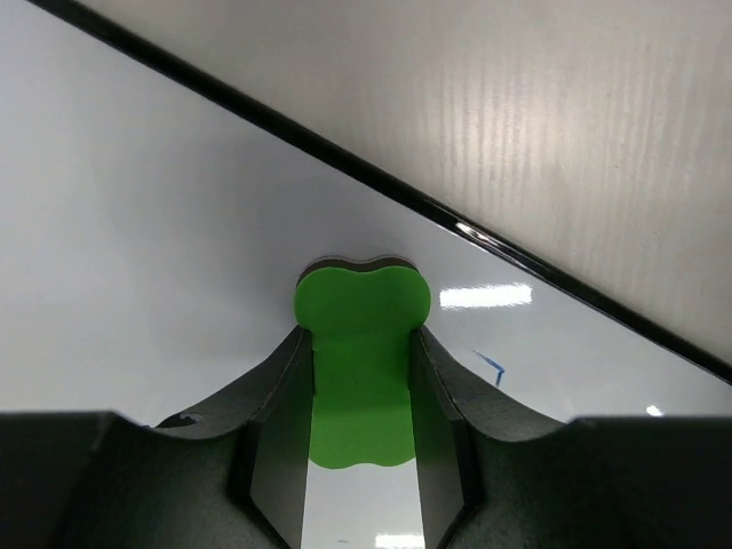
> If you stretched a string from the whiteboard near (150,253) straight to the eraser near (360,366), how long would it be? Answer in meters.
The real-world distance between the whiteboard near (150,253) and the eraser near (360,366) is approximately 0.077 metres.
> What's the camera depth reading for the whiteboard near (150,253)? Answer in meters.
As far as I can tell, the whiteboard near (150,253) is 0.144 metres from the camera.
> Tell me the distance from the camera to the eraser near (360,366). Answer in meters.
Measured from the camera, the eraser near (360,366) is 0.137 metres away.
> How far off is point (311,458) from point (14,212)? Answer in meters.
A string stretched from point (14,212) to point (311,458) would measure 0.123 metres.
> Find the distance between point (363,93) and the camera. Answer in meters.
The distance between the lens and point (363,93) is 0.128 metres.
